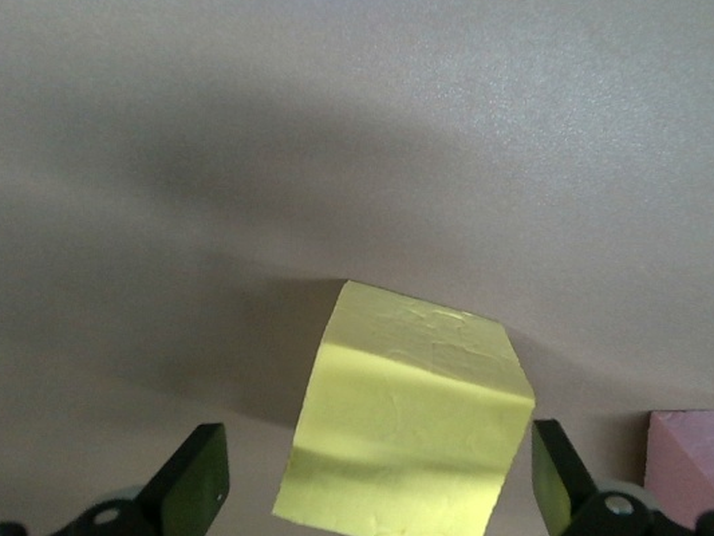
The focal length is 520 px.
Relative to my fingertips, how far to the side is the yellow block at (411, 430)?

1.0 cm right

What depth would a depth sensor at the camera report for the yellow block at (411, 430)?

13.8 cm

